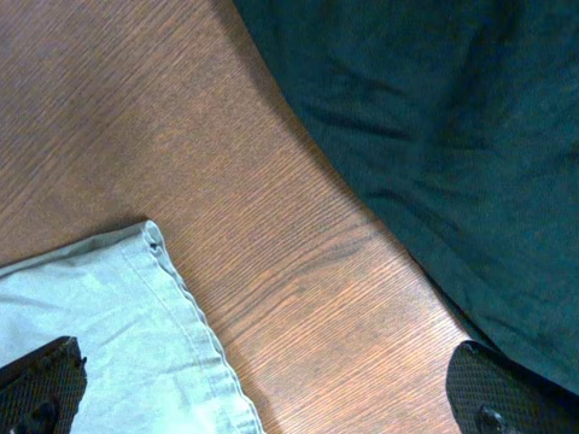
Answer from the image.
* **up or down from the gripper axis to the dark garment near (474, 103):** up
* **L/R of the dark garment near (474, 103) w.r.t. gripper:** right
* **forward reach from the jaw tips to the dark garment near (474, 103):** 17.2 cm
